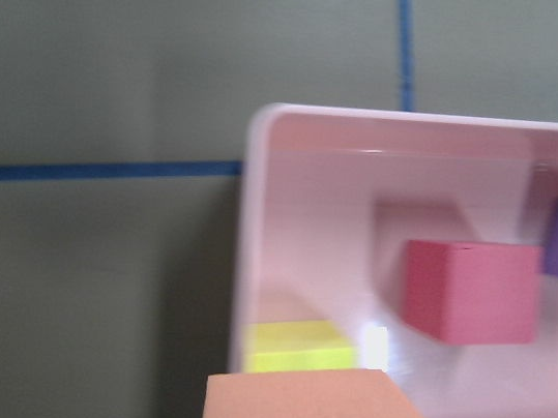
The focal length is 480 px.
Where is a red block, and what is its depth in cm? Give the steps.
Pixel: (471, 292)
Opposite edges: (469, 343), (473, 242)
Size in pixels = √((473 − 469)² + (343 − 242)²) = 101 px
True size ≈ 6.2 cm
Depth = focal length × true size ÷ size in pixels = 480 × 6.2 ÷ 101 = 29.5 cm
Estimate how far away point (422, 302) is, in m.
0.317
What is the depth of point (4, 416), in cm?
30.3
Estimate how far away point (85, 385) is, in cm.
31.2
